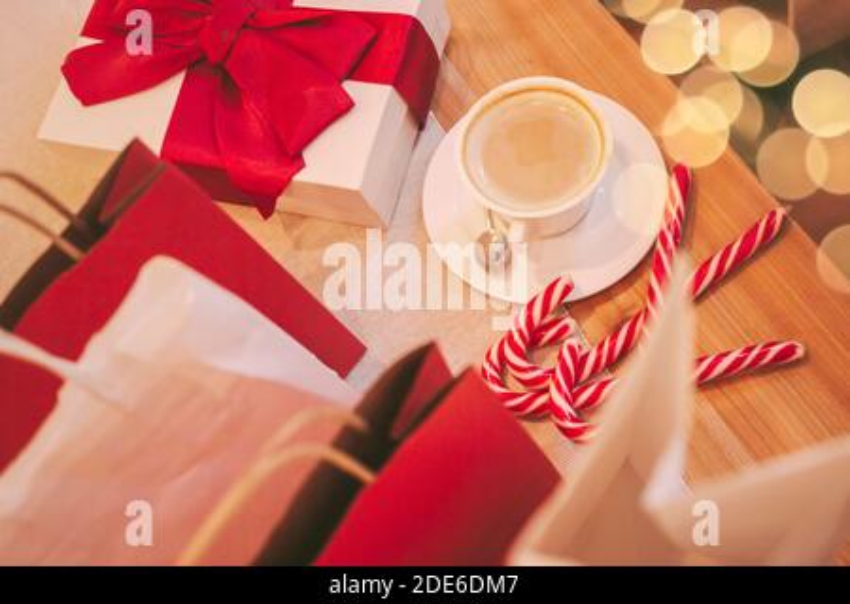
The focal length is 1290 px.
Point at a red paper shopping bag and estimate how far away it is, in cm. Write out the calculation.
Pixel: (448, 489)
Endpoints: (323, 565), (526, 435)
Apparent span = √((526 − 323)² + (565 − 435)²) = 241 px
Physical span ≈ 11.5 cm
Depth = focal length × physical span ÷ apparent span = 1290 × 11.5 ÷ 241 = 61.6 cm
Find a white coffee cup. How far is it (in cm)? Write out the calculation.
Pixel: (533, 155)
Endpoints: (526, 240), (543, 78)
Apparent span = √((543 − 526)² + (240 − 78)²) = 163 px
Physical span ≈ 10.6 cm
Depth = focal length × physical span ÷ apparent span = 1290 × 10.6 ÷ 163 = 83.9 cm
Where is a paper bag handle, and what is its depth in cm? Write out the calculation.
Pixel: (272, 465)
Endpoints: (178, 559), (356, 414)
Apparent span = √((356 − 178)² + (559 − 414)²) = 230 px
Physical span ≈ 10.1 cm
Depth = focal length × physical span ÷ apparent span = 1290 × 10.1 ÷ 230 = 56.6 cm
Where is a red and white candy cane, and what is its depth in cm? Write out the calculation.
Pixel: (705, 369)
Endpoints: (573, 399), (803, 348)
Apparent span = √((803 − 573)² + (399 − 348)²) = 236 px
Physical span ≈ 14.3 cm
Depth = focal length × physical span ÷ apparent span = 1290 × 14.3 ÷ 236 = 78.2 cm
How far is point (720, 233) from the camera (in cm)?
83.2
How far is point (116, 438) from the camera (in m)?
0.64
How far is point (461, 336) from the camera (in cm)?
85.7
